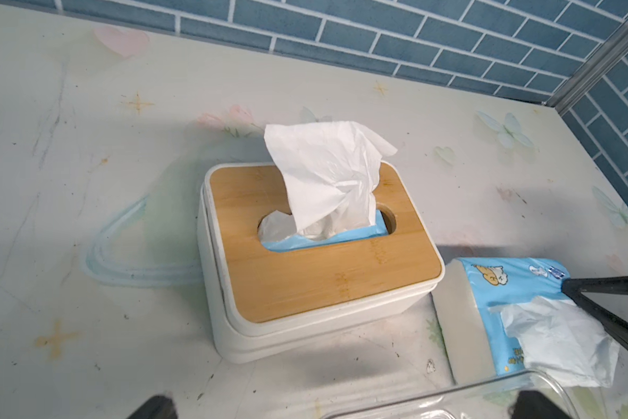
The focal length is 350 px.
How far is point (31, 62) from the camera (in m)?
0.33
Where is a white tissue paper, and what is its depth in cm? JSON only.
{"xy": [326, 156], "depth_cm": 21.7}
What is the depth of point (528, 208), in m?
0.52
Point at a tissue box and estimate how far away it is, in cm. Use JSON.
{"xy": [284, 299], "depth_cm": 22.6}
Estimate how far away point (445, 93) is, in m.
0.61
